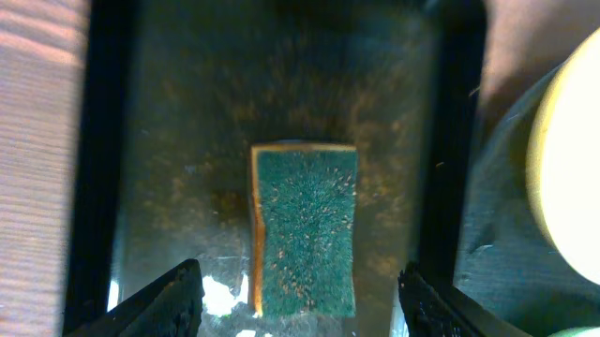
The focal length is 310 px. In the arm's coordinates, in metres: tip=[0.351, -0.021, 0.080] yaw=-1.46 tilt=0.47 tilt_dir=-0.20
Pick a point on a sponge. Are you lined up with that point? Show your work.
Sponge: at (307, 229)
Where the gripper would land: (283, 235)
Offset right in the picture ≈ 0.011 m
Offset up in the picture ≈ 0.003 m
Picture right, in the arm's axes = (cos(yaw), sin(yaw)) = (cos(-1.46), sin(-1.46)) = (0.111, -0.994)
Picture up, in the arm's axes = (-sin(yaw), cos(yaw)) = (0.994, 0.111)
Move = offset right * picture right + offset up * picture up = 0.011 * (0.111, -0.994) + 0.003 * (0.994, 0.111) = (0.004, -0.011) m
Goal = tip + move = (0.351, -0.021) + (0.004, -0.011) = (0.355, -0.032) m
Length of the move = sqrt(0.004^2 + (-0.011)^2) = 0.012 m
Lined up (within 0.02 m)? 0.012 < 0.02, so yes
